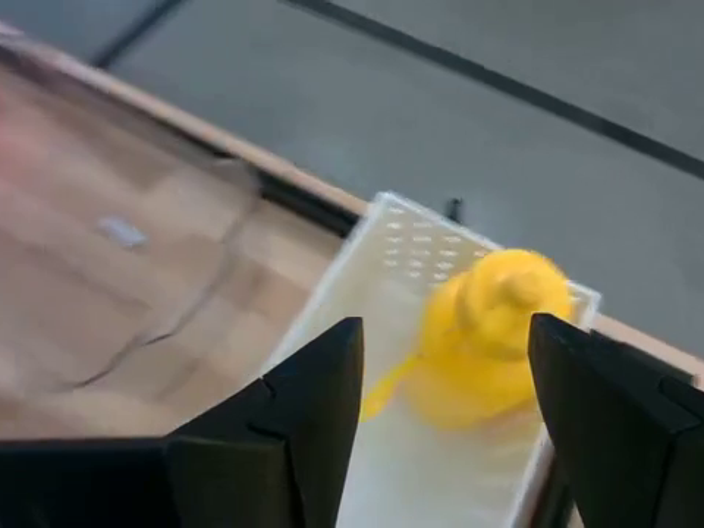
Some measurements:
**Question:** What translation, sideways and vertical only, points the jaws at the yellow bottle at (x=464, y=373) (m)? A rough figure will do.
**Answer:** right by 0.02, then down by 0.08

**Question:** If I'm looking through this camera, how far away is the yellow bottle at (x=464, y=373) (m)? A rough figure will do. Digits only.
**Answer:** 0.24

